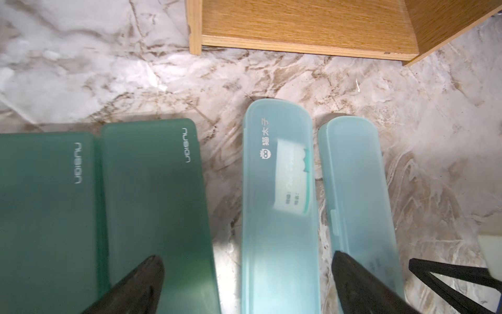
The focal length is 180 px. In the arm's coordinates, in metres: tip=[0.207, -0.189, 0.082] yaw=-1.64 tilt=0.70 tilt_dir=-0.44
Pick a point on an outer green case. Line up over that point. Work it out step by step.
Outer green case: pixel (157, 218)
Where the gripper would land: (225, 234)
Error right in the image: about -0.054 m
Error up in the image: about 0.018 m
Image right, in the arm's axes = (cos(yaw), sin(yaw)) = (cos(-1.64), sin(-1.64)) = (-0.069, -0.998)
Image up, in the arm's axes = (-sin(yaw), cos(yaw)) = (0.998, -0.069)
Move = error right * image right + error up * image up = -0.054 * (-0.069, -0.998) + 0.018 * (0.998, -0.069) = (0.022, 0.053) m
Target = tip + move = (0.207, -0.189) + (0.022, 0.053) = (0.229, -0.136) m
Length of the move = sqrt(0.022^2 + 0.053^2) = 0.057 m
Already lined up (within 0.02 m)? 0.057 >= 0.02, so no
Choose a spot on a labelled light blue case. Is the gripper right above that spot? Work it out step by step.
Labelled light blue case: pixel (279, 204)
Where the gripper would land: (225, 234)
Error right in the image: about 0.047 m
Error up in the image: about 0.025 m
Image right, in the arm's axes = (cos(yaw), sin(yaw)) = (cos(-1.64), sin(-1.64)) = (-0.069, -0.998)
Image up, in the arm's axes = (-sin(yaw), cos(yaw)) = (0.998, -0.069)
Move = error right * image right + error up * image up = 0.047 * (-0.069, -0.998) + 0.025 * (0.998, -0.069) = (0.022, -0.049) m
Target = tip + move = (0.207, -0.189) + (0.022, -0.049) = (0.229, -0.238) m
Length of the move = sqrt(0.022^2 + (-0.049)^2) = 0.054 m
Lined up (within 0.02 m)? 0.054 >= 0.02, so no
